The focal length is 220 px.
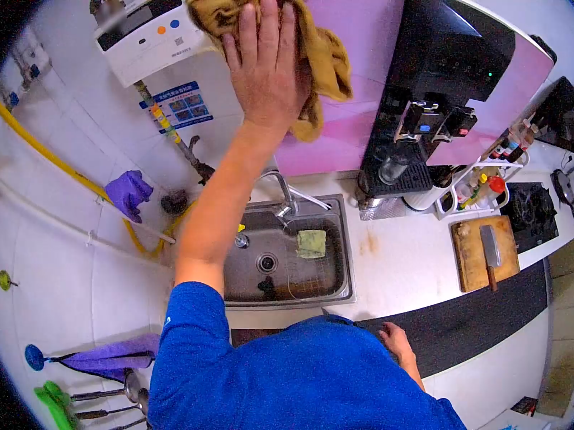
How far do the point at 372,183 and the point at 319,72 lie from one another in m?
0.333

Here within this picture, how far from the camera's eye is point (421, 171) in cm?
44.2

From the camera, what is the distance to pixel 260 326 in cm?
78.0

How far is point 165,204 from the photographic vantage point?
888 millimetres

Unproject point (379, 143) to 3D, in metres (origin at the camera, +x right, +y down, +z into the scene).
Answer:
(0.194, -0.153, 0.424)

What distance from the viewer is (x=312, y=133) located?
1.077 ft

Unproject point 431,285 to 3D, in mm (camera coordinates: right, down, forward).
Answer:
(587, 294, 725)

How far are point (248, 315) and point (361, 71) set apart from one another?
0.892 m

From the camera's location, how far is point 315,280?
2.980 feet

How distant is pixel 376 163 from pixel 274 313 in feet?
2.267

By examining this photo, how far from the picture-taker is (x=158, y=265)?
0.733 m

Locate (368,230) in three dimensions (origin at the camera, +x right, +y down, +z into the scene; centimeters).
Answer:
(32.6, 6.2, 84.8)

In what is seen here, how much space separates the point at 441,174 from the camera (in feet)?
1.995

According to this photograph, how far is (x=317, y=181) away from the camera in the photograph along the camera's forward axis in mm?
915

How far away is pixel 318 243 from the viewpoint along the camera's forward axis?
93.7cm
